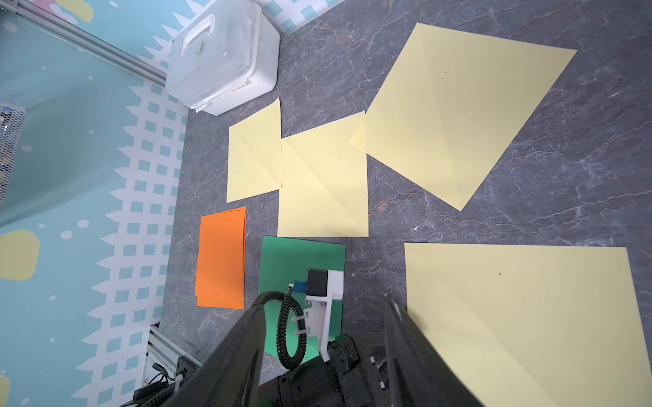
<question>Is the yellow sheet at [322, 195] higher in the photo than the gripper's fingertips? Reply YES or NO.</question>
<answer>YES</answer>
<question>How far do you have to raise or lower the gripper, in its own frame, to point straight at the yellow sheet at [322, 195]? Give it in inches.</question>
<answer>down: 3.5</answer>
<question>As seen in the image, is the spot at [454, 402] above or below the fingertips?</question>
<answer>below</answer>
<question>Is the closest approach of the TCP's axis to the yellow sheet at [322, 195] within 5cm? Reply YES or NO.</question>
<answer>NO</answer>
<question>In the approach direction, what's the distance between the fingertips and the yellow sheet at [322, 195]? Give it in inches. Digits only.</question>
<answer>11.7</answer>
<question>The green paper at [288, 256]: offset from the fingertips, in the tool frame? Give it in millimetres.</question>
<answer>left: 62; down: 194; forward: 271</answer>
